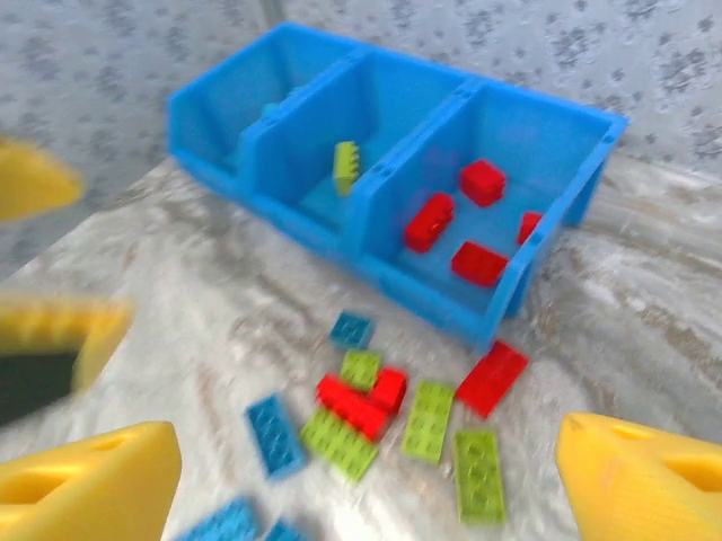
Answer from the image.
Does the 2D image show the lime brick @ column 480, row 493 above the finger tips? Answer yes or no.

no

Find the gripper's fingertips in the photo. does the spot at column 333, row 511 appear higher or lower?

lower

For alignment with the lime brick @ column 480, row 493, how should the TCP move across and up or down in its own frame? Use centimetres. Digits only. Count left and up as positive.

[-9, -21]

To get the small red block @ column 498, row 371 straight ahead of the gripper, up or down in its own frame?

down

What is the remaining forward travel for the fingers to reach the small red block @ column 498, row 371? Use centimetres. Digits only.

23

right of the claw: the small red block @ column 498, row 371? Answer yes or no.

yes

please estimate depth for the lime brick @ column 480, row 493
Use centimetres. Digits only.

32

